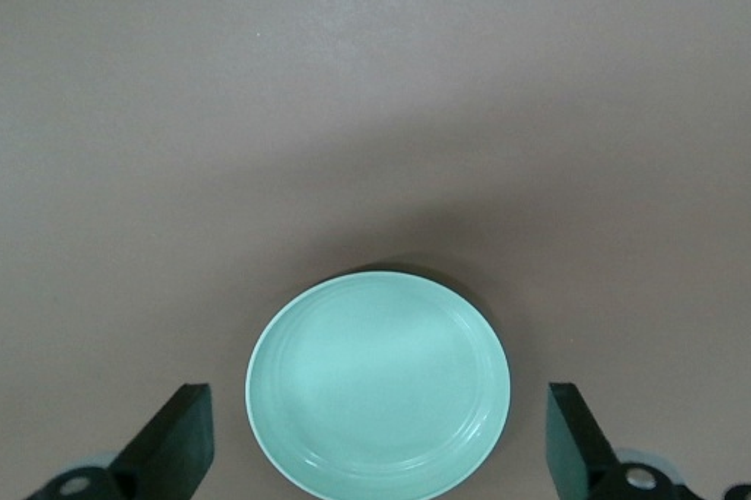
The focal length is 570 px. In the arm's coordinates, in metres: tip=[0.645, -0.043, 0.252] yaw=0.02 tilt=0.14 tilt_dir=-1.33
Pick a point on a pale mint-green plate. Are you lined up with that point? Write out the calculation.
Pale mint-green plate: at (377, 376)
Going straight down, the gripper lands at: (391, 188)
Offset right in the image ≈ -0.014 m
Offset up in the image ≈ -0.149 m
Image right, in the arm's axes = (cos(yaw), sin(yaw)) = (cos(0.02), sin(0.02)) = (1.000, 0.020)
Image up, in the arm's axes = (-sin(yaw), cos(yaw)) = (-0.020, 1.000)
Move = offset right × image right + offset up × image up = -0.014 × (1.000, 0.020) + (-0.149) × (-0.020, 1.000) = (-0.011, -0.149) m
Target = tip + move = (0.645, -0.043) + (-0.011, -0.149) = (0.634, -0.192) m
Distance to move = √((-0.011)² + (-0.149)²) = 0.149 m
Lined up (within 0.02 m)? 0.149 ≥ 0.02, so no
